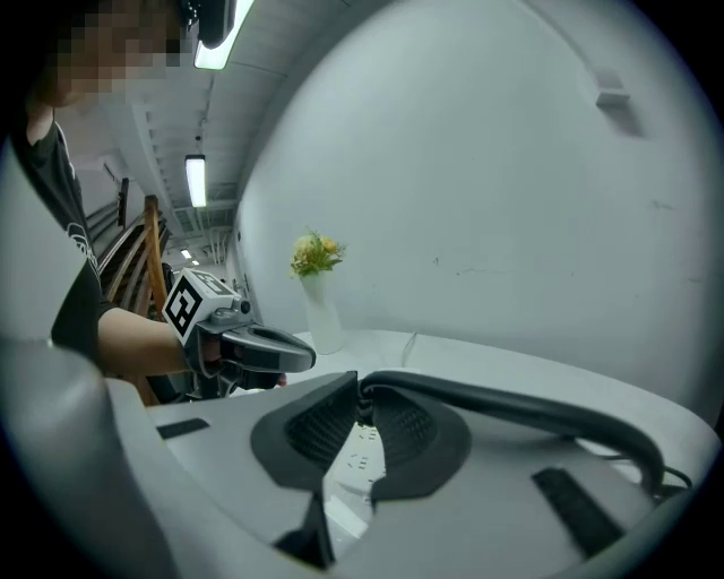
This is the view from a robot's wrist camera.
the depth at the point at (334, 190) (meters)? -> Its depth is about 0.661 meters.
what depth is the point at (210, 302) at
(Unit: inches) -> Depth: 6.0 inches.
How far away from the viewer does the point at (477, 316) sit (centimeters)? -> Its depth is about 39.6 centimeters.
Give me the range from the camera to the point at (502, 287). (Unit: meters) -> 0.342 meters or so.
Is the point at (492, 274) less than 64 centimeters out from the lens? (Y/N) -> Y
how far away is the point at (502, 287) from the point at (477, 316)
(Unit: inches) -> Estimated: 3.8 inches.
